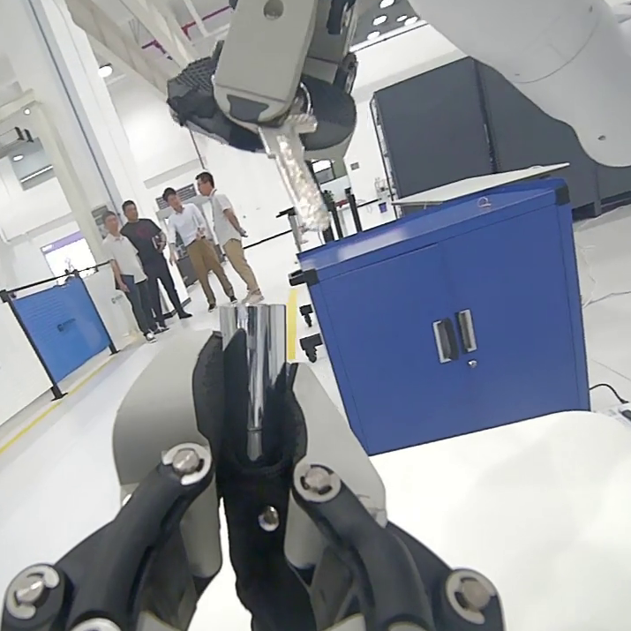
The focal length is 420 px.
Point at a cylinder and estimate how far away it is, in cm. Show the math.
Location: (261, 322)
Opposite edges: (252, 305), (252, 461)
Apparent span = 461 - 305 = 156 px
Actual span ≈ 4.4 cm
Distance from the camera = focal length * actual span / apparent span = 420 * 4.4 / 156 = 11.8 cm
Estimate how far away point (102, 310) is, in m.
5.51
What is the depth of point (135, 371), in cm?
429.4
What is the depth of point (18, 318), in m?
4.09
